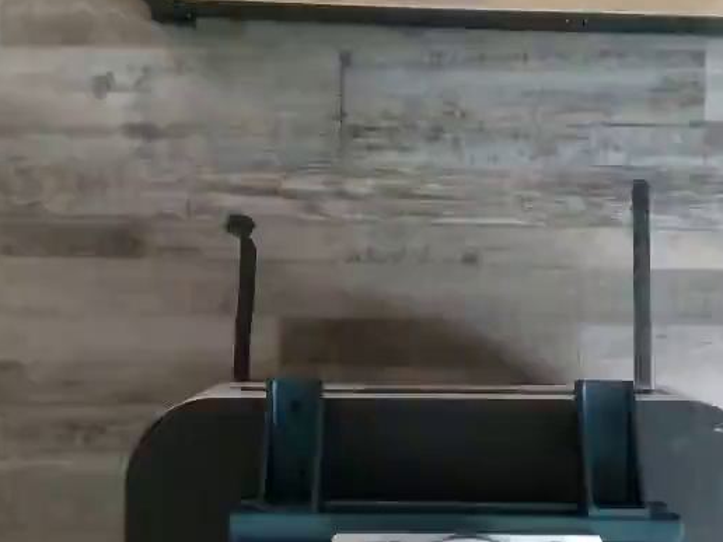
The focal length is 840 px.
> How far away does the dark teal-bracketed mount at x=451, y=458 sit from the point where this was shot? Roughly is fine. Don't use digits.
Sixty-six centimetres.
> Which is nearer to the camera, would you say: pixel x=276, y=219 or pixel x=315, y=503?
Pixel x=315, y=503.
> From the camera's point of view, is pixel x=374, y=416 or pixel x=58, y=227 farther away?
Pixel x=58, y=227.
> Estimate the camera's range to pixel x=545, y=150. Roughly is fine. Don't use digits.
Ninety-eight centimetres.
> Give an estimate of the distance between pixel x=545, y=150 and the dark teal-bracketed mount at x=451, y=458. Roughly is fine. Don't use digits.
Forty-five centimetres.
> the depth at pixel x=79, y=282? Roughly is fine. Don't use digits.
One hundred two centimetres.
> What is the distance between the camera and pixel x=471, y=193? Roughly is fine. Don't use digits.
Ninety-nine centimetres.
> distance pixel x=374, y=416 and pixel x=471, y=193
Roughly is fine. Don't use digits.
Forty centimetres.
